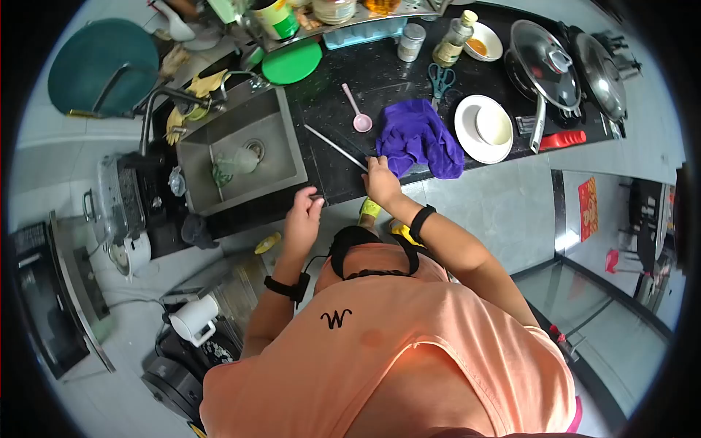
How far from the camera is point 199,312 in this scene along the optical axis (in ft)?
2.830

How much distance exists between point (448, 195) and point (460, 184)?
0.116 metres

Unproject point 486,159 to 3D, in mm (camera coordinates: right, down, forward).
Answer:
(387, -170, 531)

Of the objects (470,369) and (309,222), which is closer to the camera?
(470,369)

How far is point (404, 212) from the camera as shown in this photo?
43.8 cm

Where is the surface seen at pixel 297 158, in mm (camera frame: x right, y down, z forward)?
(-154, -179, 627)

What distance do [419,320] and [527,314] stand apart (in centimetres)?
19.1

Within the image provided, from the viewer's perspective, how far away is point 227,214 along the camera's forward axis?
39.89 inches

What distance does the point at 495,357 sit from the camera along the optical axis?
6.05 inches

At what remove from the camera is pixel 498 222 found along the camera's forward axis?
54.98 inches

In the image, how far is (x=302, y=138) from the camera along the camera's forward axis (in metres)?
0.612

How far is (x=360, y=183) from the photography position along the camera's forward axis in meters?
0.623

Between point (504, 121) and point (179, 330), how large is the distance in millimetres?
1441

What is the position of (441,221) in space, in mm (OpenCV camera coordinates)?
(174, 4, 400)

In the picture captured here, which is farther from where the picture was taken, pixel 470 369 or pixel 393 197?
pixel 393 197

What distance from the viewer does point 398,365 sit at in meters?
0.165

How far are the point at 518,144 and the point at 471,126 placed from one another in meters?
0.204

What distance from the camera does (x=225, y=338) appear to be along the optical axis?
2.970 feet

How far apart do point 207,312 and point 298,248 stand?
2.820 ft

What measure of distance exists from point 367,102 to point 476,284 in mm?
537
